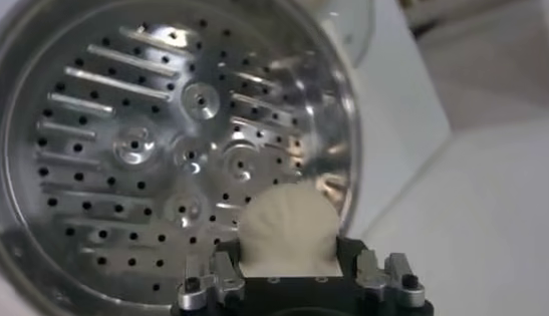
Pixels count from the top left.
Question: Is the spot at pixel column 153, row 219 nearer to the point the photo was taken from than the spot at pixel column 479, row 207? Write 1 for yes and 0 for no.
Answer: 1

Question: Distance from the perforated tray at pixel column 152, row 170 to the spot at pixel column 153, row 219 (mm)? No need to be exact. Digits only.
Answer: 45

Question: Which object lies further away from the lens, the spot at pixel column 37, row 269 or the spot at pixel column 204, row 69?
Answer: spot at pixel column 204, row 69

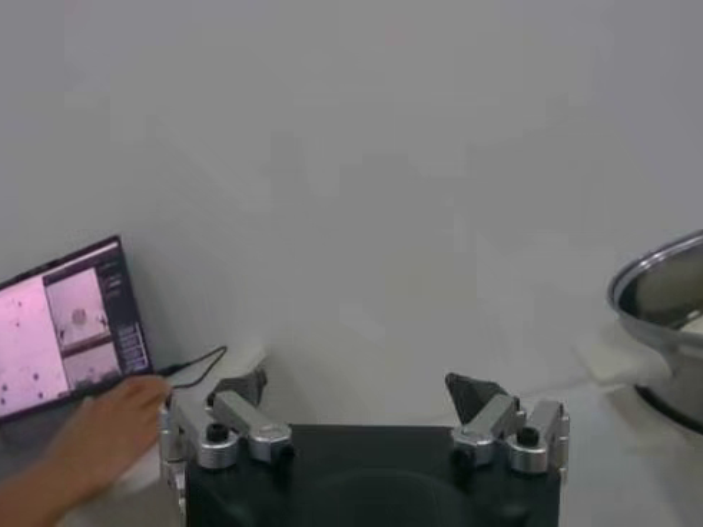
Question: Is the spot at pixel column 6, row 151 nearer to the point the photo was taken from than the spot at pixel column 560, row 351? Write 1 for yes and 0 for no.
Answer: 0

Question: Distance from the spot at pixel column 560, row 351 to the spot at pixel column 120, row 378 (mm)? No need to be exact. Digits only.
Answer: 695

Question: Which object lies further away from the lens, the spot at pixel column 497, row 188 or the spot at pixel column 120, row 378?
Answer: spot at pixel column 120, row 378

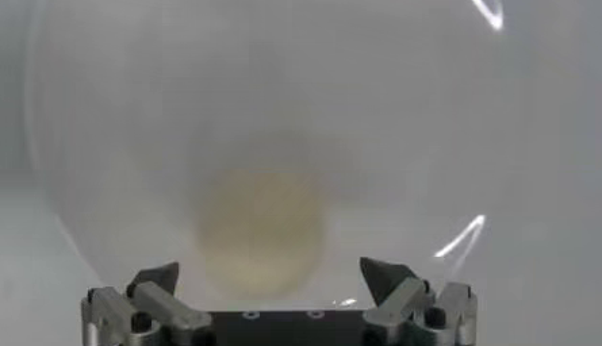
Question: Is the baozi at pixel column 260, row 227 nearer to the point the photo was taken from than the spot at pixel column 26, row 18? Write 1 for yes and 0 for no.
Answer: 0

Question: Distance from the baozi at pixel column 260, row 227 to the spot at pixel column 26, row 18 (mm)? No need to be exact. Digits only.
Answer: 188

Question: Which object lies further away from the lens, the spot at pixel column 332, row 276 or the spot at pixel column 149, row 133?
Answer: spot at pixel column 332, row 276

